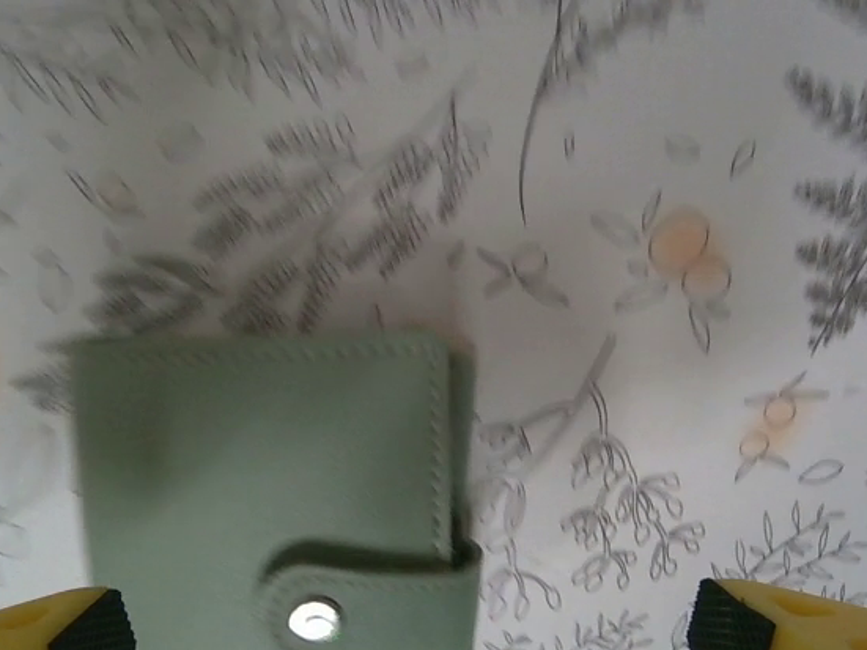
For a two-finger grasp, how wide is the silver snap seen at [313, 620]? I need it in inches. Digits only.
0.4

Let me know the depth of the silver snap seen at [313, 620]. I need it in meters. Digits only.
0.123

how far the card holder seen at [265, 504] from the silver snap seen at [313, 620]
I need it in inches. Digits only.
1.0

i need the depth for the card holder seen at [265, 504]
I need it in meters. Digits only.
0.122

